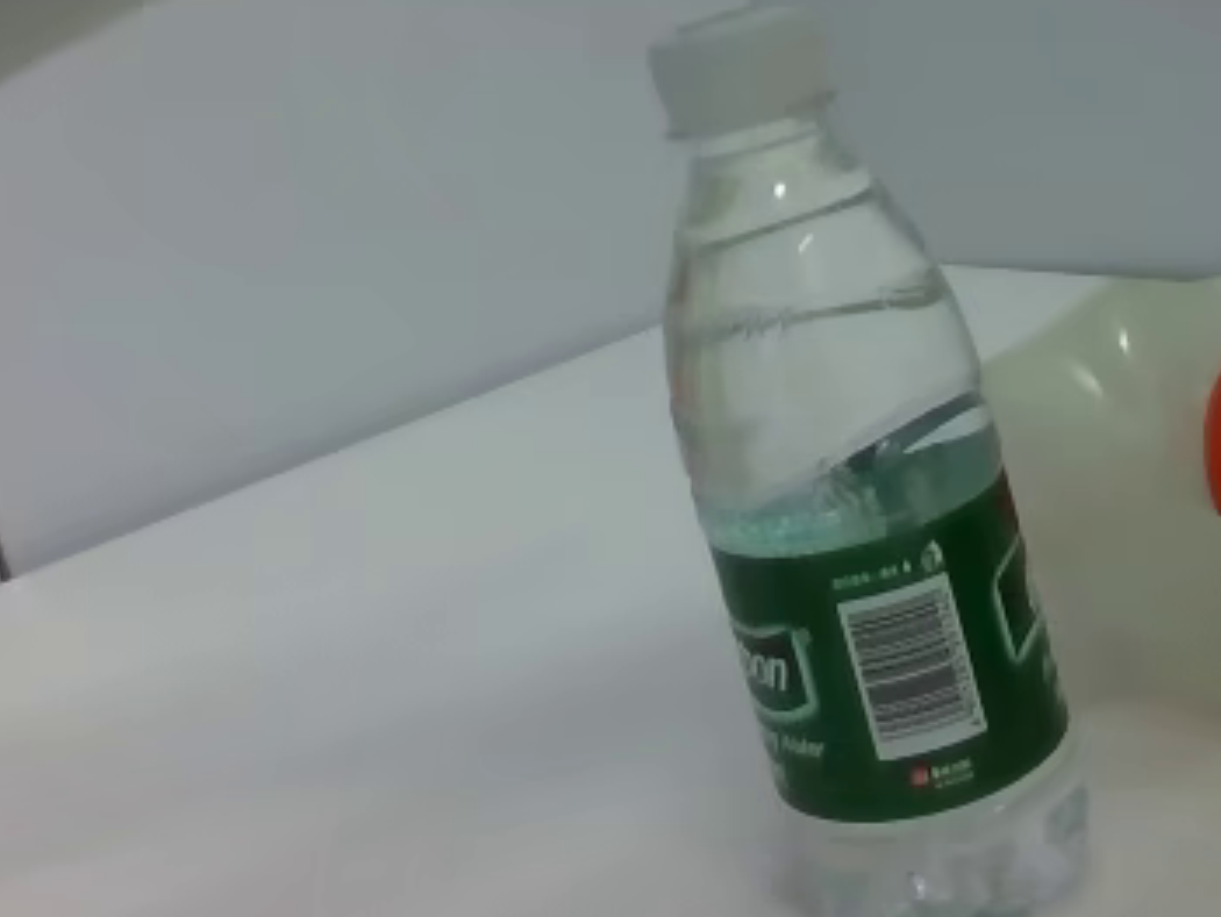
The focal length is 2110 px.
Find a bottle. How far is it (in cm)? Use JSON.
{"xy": [835, 434], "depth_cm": 38.1}
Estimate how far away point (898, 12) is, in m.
0.92
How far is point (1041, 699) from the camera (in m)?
0.40
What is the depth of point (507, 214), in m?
0.95
